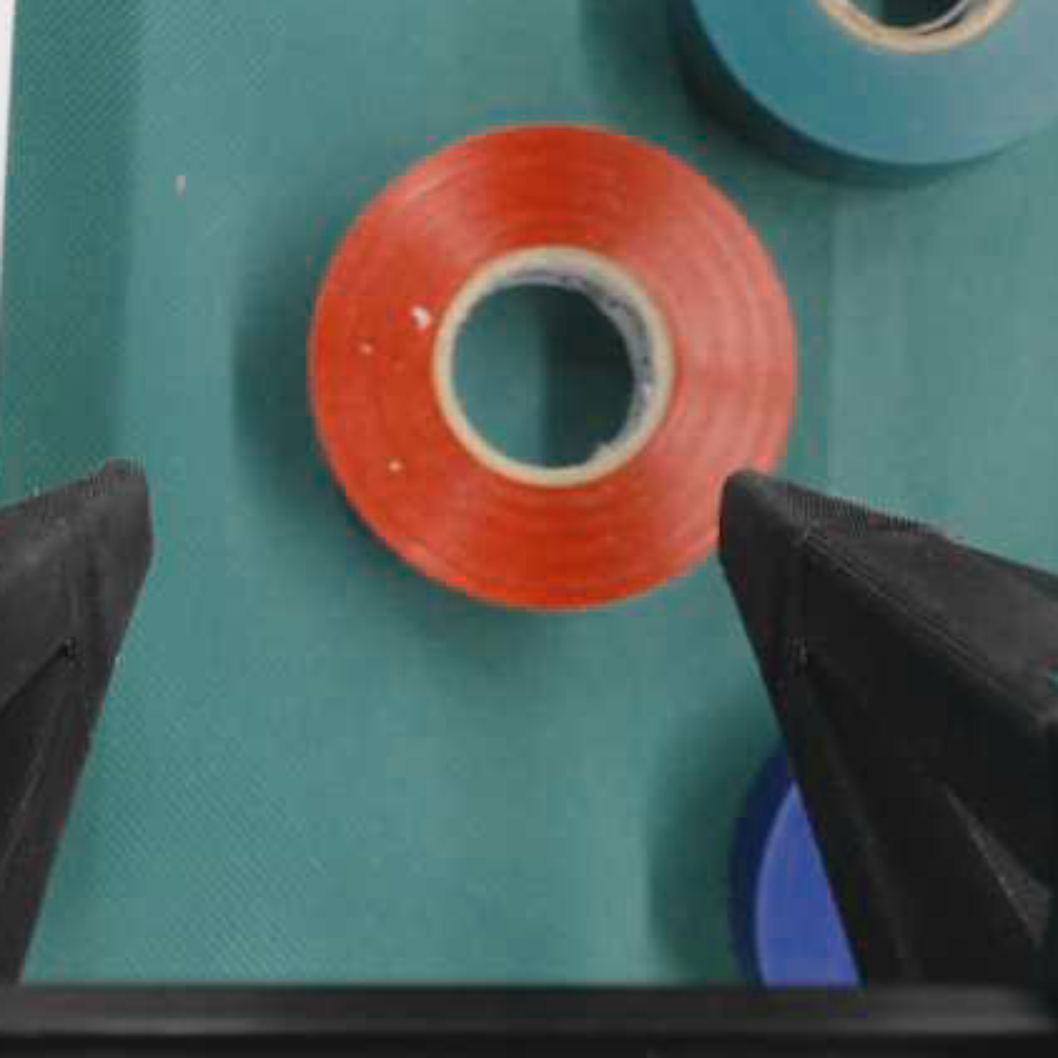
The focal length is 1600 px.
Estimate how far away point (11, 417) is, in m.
0.253
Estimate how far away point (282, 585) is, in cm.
25.5
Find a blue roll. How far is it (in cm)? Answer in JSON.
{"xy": [853, 91], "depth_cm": 24.9}
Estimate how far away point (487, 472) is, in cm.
24.1
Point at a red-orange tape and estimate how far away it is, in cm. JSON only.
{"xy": [572, 206], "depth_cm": 24.4}
